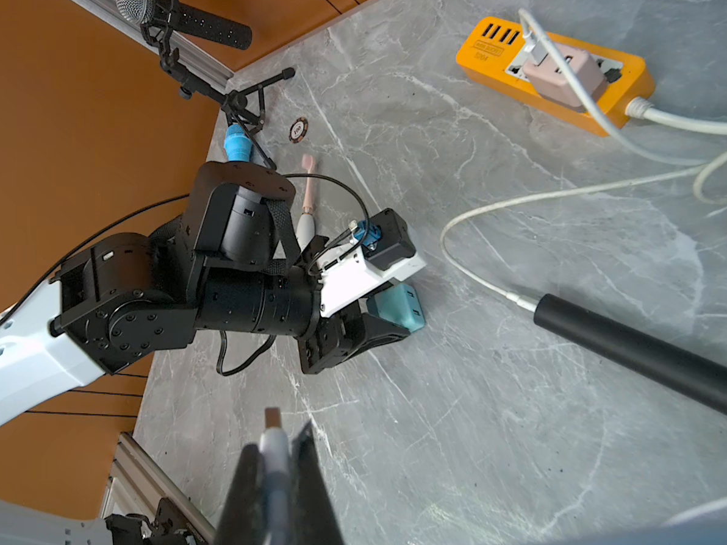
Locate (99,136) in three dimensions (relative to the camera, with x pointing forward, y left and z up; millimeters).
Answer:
(670, 495, 237)

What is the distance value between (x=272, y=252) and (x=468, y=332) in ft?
0.64

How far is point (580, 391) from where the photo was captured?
0.34 metres

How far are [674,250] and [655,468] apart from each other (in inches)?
5.21

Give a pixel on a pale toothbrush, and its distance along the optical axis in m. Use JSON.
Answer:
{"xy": [306, 196], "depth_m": 0.545}

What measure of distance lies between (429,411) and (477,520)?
0.08 metres

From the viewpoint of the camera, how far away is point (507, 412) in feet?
1.20

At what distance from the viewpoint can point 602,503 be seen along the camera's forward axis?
0.32 m

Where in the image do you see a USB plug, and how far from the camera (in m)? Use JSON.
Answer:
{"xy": [274, 447], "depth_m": 0.091}

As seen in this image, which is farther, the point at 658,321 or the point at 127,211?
the point at 127,211

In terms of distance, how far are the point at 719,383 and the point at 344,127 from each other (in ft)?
1.39

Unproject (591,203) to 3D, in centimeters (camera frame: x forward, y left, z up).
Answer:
(36.3, -17.2, 5.3)

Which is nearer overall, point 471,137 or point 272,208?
point 272,208

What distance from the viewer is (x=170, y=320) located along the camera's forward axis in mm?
264

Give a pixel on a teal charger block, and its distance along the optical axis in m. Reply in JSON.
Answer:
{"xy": [396, 305], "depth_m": 0.402}

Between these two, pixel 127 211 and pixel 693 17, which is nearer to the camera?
pixel 693 17

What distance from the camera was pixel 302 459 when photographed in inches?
3.56

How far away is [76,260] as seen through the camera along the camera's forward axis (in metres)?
0.27

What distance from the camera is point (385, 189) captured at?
1.603 feet

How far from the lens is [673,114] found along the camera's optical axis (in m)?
0.33
